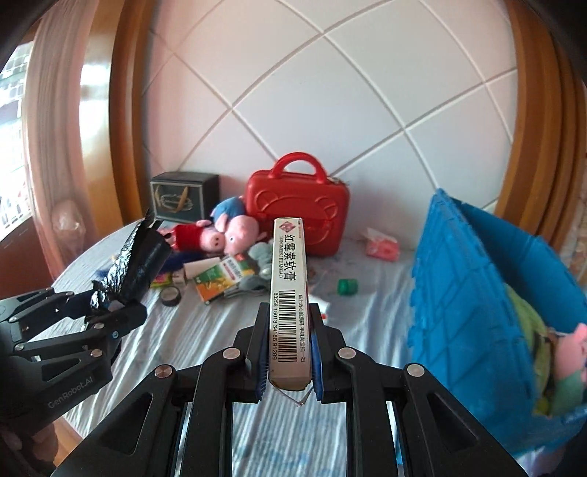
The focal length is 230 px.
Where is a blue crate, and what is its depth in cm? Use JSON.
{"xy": [473, 279], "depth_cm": 18.9}
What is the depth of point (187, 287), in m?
0.53
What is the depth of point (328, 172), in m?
0.72
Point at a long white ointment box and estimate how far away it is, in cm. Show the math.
Position in the image: (288, 294)
Edge pixels: (270, 304), (308, 304)
Span in pixels = 308 - 270 = 38 px
Physical span: about 1.8 cm
Depth = focal length * physical span / span in pixels = 230 * 1.8 / 38 = 10.9 cm
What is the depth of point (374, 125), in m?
0.60
